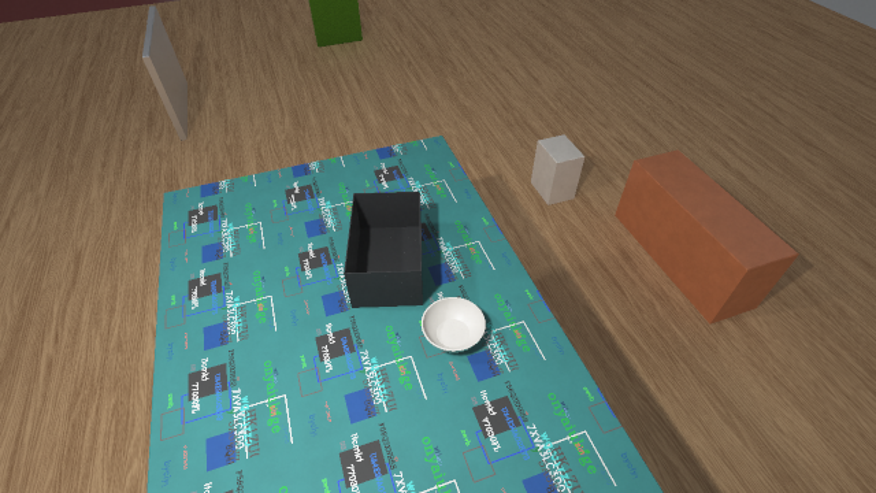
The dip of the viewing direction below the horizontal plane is 47°.
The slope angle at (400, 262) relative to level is 0°.
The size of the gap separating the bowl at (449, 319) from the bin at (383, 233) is 31mm.
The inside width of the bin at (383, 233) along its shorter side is 144mm.
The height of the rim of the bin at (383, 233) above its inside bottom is 108mm.
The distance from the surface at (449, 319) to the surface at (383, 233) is 290mm.
